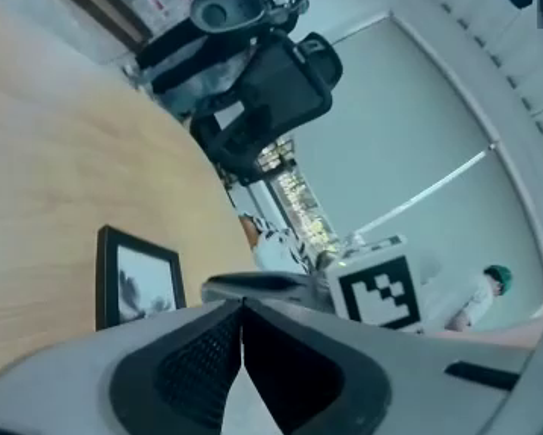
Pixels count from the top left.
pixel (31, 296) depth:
11.1 cm
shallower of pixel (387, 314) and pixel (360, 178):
Pixel (387, 314)
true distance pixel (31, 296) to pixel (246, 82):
128.7 cm
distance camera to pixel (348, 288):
17.3 cm
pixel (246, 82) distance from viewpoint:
111.7 cm
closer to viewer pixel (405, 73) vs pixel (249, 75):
Pixel (249, 75)
